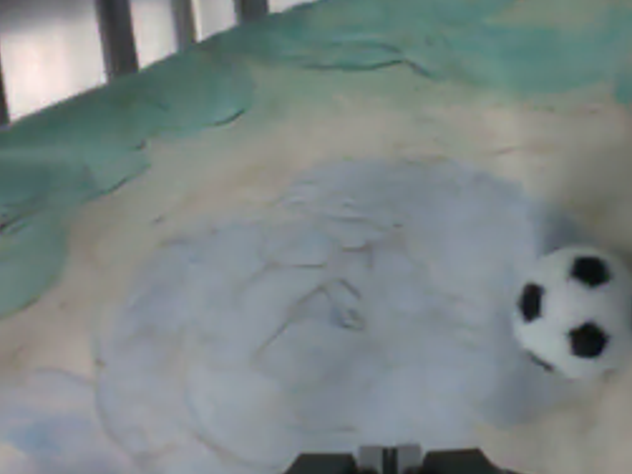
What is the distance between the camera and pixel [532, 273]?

314mm.

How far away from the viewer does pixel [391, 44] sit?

310mm.

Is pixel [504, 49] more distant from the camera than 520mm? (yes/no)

No.

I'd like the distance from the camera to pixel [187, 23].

321mm.

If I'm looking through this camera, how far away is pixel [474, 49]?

307mm.

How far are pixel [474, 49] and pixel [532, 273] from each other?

64mm.

